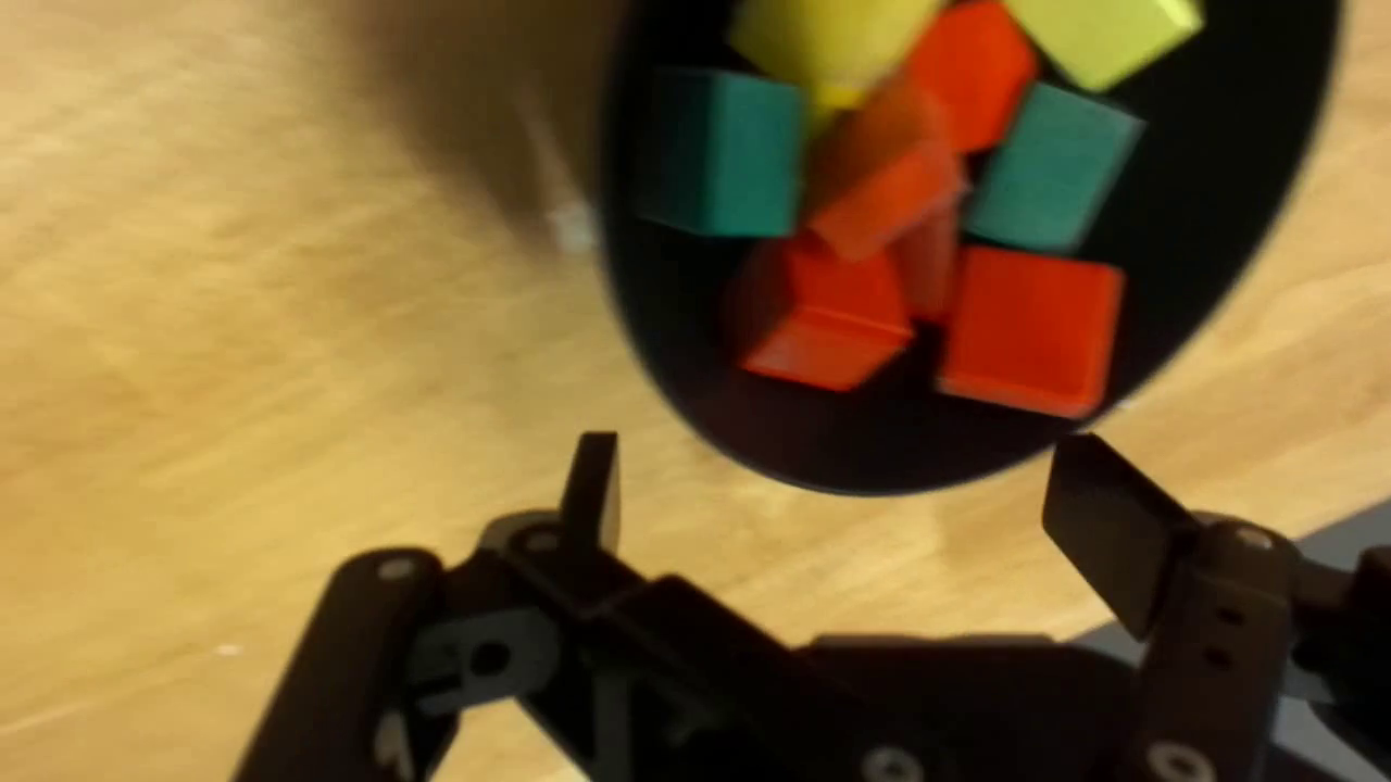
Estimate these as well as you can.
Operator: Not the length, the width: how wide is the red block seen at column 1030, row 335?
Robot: Around 4.1 centimetres.
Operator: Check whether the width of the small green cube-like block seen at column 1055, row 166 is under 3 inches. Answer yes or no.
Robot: Yes.
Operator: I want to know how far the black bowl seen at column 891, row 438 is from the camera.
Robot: Around 22.9 centimetres.
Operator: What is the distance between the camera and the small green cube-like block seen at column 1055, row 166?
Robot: Around 20.2 centimetres.
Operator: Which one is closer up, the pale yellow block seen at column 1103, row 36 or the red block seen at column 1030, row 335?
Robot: The pale yellow block.
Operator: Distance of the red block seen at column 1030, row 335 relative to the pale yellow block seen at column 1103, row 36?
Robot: Around 7.2 centimetres.
